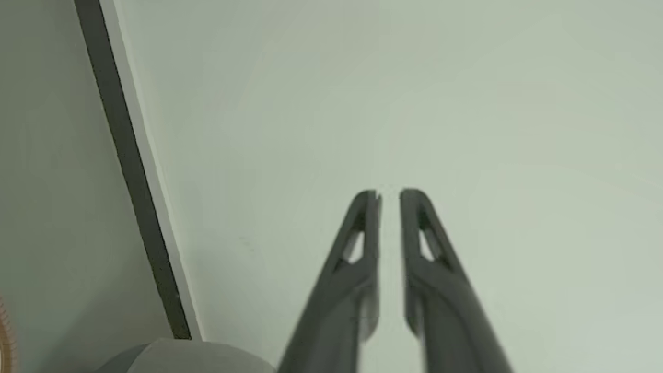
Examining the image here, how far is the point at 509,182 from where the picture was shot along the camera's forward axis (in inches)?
29.78

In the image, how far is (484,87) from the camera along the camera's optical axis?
26.74 inches

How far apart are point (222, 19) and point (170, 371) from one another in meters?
0.536

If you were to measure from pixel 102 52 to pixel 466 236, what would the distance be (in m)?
0.693

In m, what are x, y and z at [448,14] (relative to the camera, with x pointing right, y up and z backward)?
(0.172, 0.253, -0.632)

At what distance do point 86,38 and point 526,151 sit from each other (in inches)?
28.85

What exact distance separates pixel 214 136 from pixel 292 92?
16.7cm

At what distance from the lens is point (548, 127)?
2.283 feet

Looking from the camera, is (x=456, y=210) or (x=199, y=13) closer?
(x=199, y=13)

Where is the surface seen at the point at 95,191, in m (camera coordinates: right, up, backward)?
(-0.390, -0.007, -0.789)

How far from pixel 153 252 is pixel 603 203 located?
2.844 feet

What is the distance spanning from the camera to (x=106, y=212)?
82.1 centimetres

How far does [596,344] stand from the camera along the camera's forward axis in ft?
3.006

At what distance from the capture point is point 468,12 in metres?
0.626

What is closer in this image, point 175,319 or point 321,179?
point 321,179

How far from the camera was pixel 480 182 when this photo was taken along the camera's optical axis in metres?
0.765

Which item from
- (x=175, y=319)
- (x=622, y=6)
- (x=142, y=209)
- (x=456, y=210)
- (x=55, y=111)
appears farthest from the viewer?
(x=175, y=319)

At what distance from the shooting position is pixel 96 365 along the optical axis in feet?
2.659

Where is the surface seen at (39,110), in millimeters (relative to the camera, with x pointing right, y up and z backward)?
(-405, 107, -657)

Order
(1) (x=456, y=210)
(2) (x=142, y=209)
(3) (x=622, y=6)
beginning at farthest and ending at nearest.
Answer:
(2) (x=142, y=209) > (1) (x=456, y=210) > (3) (x=622, y=6)

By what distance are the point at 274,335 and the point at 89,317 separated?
1.259 feet

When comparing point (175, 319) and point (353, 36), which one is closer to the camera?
point (353, 36)

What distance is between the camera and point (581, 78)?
0.648 metres
